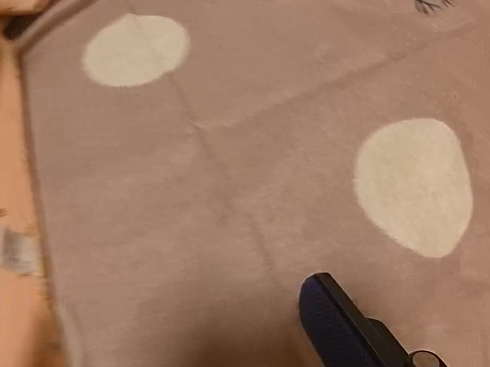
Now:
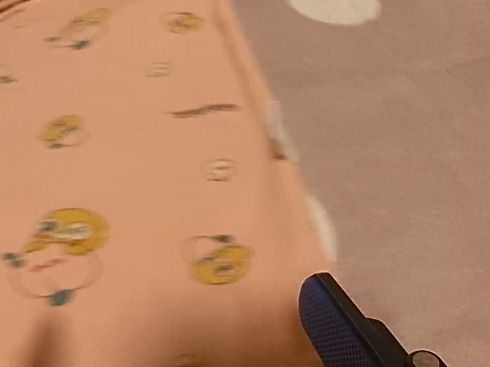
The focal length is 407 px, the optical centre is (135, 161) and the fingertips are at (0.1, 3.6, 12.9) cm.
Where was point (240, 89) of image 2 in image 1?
[10, 190]
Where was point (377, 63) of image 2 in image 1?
[164, 130]
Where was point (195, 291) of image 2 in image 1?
out of view
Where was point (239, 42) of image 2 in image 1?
[16, 134]
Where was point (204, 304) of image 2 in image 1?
out of view
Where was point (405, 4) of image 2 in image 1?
[221, 37]
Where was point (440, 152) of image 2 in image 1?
[222, 240]
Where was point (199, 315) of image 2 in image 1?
out of view
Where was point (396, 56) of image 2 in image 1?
[191, 114]
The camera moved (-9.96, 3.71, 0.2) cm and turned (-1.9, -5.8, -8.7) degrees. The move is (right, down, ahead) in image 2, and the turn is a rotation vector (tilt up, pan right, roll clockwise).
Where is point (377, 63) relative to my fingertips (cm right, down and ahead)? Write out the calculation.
In image 1: (164, 130)
Lens distortion: too large to triangulate
Depth by eye: about 19.5 cm
Right of the camera: about 13.6 cm
Down from the camera: about -5.5 cm
From the fingertips = (right, down, depth) - fingertips = (13.6, -5.5, 19.5) - (0.1, 3.6, 12.9) = (13.5, -9.1, 6.6) cm
Would the fingertips close on that exact spot? no
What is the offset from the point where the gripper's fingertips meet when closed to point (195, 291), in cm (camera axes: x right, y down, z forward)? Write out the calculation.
In image 1: out of view, so can't triangulate
Depth by eye: about 14.9 cm
Right of the camera: about 2.3 cm
Down from the camera: about 5.0 cm
From the fingertips = (right, down, depth) - fingertips = (2.3, 5.0, 14.9) - (0.1, 3.6, 12.9) = (2.2, 1.4, 2.0) cm
Would the fingertips close on that exact spot? no
